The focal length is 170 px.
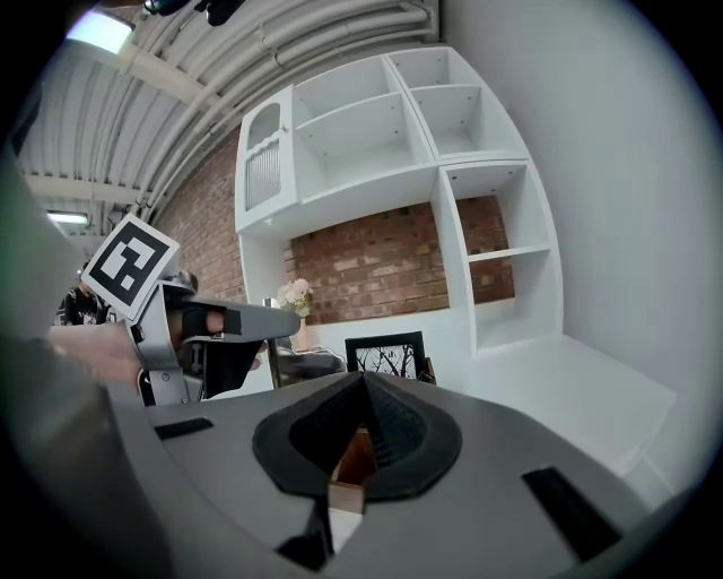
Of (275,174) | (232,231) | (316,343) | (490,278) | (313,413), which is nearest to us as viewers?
(313,413)

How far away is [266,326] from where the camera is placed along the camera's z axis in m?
0.135

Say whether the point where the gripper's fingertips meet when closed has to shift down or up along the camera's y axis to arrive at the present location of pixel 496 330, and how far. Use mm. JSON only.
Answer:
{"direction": "down", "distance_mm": 84}

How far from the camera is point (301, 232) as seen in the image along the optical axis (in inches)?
28.15

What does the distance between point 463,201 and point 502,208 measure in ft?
0.553

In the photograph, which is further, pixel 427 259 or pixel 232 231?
pixel 232 231

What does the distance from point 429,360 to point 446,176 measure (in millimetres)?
434

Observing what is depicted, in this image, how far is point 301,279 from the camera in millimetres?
665

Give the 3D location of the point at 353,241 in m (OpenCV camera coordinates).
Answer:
(-0.047, -0.217, 0.764)

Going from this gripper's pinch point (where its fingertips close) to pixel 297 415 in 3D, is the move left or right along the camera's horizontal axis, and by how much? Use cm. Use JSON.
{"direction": "left", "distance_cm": 1.9}

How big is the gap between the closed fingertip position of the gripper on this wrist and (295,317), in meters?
0.086

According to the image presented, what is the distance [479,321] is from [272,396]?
709mm

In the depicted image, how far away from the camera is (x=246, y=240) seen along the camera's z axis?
574mm

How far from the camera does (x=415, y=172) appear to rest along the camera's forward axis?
0.398 m

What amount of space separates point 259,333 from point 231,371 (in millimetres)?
58

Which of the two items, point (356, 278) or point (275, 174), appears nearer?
point (275, 174)

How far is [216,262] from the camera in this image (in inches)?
41.46

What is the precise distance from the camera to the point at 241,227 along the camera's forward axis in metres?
0.528

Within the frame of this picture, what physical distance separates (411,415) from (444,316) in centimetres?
61.6

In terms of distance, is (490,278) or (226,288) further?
(226,288)

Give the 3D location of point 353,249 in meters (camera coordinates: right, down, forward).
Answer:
(-0.047, -0.180, 0.767)

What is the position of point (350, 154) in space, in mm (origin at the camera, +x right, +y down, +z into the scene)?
(-57, -606, 652)

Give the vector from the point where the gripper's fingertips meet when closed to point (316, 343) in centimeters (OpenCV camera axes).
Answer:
(-20.8, 19.9, 64.9)

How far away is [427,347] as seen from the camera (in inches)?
19.65

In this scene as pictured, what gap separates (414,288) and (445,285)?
0.442ft

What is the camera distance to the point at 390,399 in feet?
0.248

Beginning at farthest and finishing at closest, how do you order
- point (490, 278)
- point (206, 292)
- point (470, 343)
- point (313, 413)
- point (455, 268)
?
point (206, 292), point (490, 278), point (455, 268), point (470, 343), point (313, 413)
